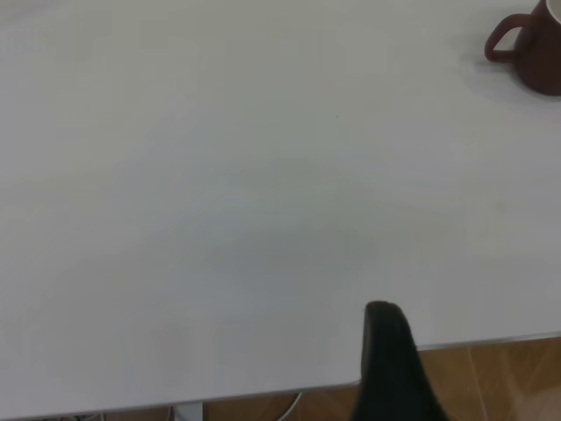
Query: Measure the straight-line distance from the point at [262, 53] to the point at [311, 185]. I need it in cm. Format: JSON
Result: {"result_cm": 16}
Query: From where this photo was taken, how far away is the point at [38, 166]? I need it in cm. Format: JSON
Result: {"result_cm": 51}
Query: distance the point at [32, 352] and the point at [122, 393]
I need it in cm. Format: JSON
Result: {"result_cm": 8}
Query: Could you check if the point at [259, 81] is closer to the camera than 100 cm? Format: JSON
Result: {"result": true}
